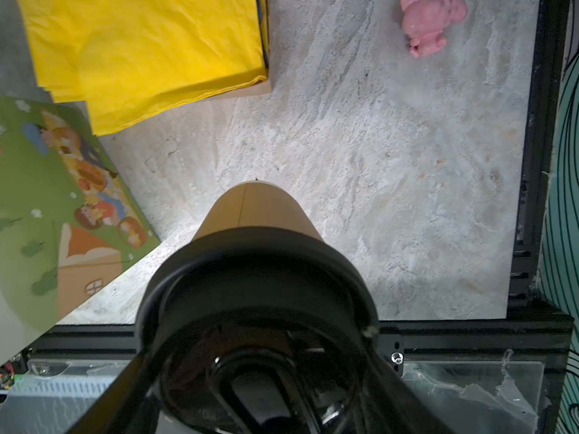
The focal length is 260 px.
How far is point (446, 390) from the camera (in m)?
0.37
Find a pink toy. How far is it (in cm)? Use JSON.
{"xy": [433, 8], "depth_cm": 25.8}
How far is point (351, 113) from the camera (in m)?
0.32
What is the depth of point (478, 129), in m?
0.31
